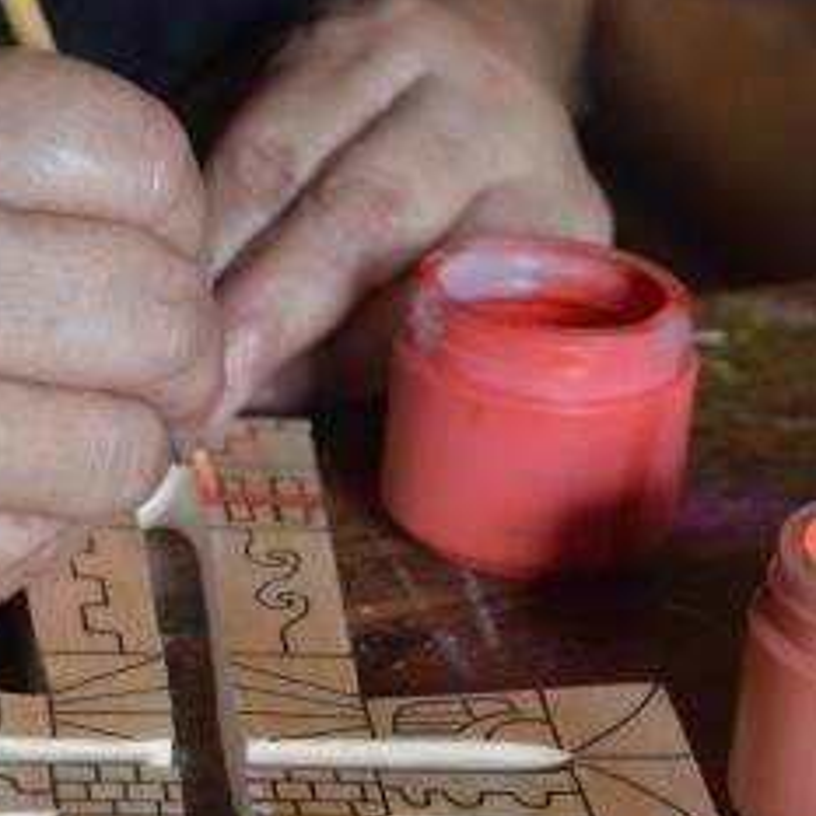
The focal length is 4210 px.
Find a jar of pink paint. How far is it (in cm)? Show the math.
Pixel: (541, 408)
Opposite edges: (502, 572), (576, 243)
Size in pixels = √((576 − 502)² + (572 − 243)²) = 337 px
Real size ≈ 6.5 cm
Depth = focal length × real size ÷ size in pixels = 4210 × 6.5 ÷ 337 = 81.2 cm
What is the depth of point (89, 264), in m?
0.75
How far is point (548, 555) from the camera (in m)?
0.81
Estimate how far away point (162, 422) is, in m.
0.78
